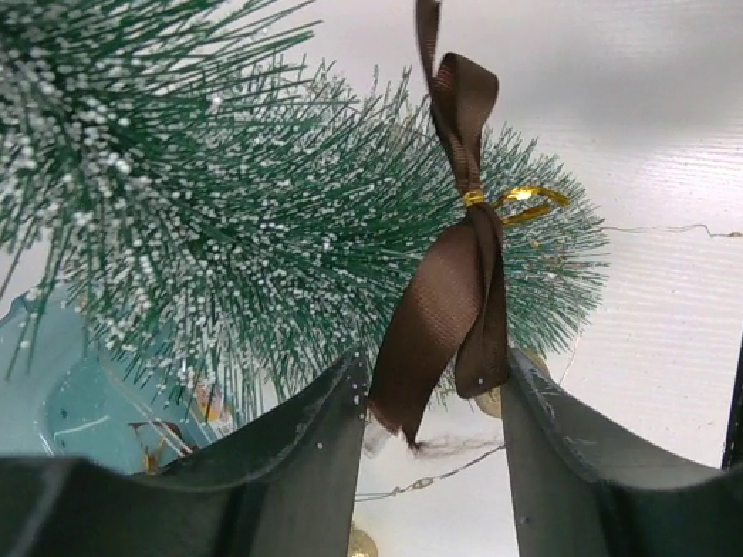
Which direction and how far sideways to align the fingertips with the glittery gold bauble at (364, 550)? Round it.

Around 6 cm to the left.

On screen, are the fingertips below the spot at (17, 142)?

Yes.

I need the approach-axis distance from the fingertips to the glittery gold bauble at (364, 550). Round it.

4 cm in the pointing direction.

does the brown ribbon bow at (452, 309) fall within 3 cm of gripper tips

yes

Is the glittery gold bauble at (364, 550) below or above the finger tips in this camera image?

In the camera image, the glittery gold bauble at (364, 550) is below the finger tips.

